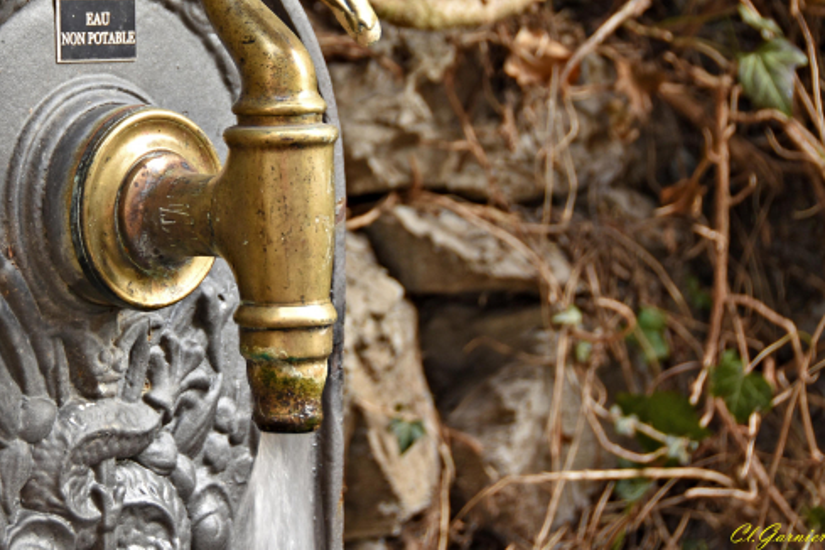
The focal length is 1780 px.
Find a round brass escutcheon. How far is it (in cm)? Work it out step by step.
Location: (110, 193)
Edge pixels: (129, 306), (140, 108)
Size in the image = sqrt((140 - 129)^2 + (306 - 108)^2) = 198 px
Actual size: about 7.0 cm
Distance = focal length * actual size / size in the image = 1780 * 7.0 / 198 = 62.9 cm
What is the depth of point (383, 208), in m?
1.03
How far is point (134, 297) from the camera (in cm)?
63.7
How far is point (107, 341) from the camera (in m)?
0.65
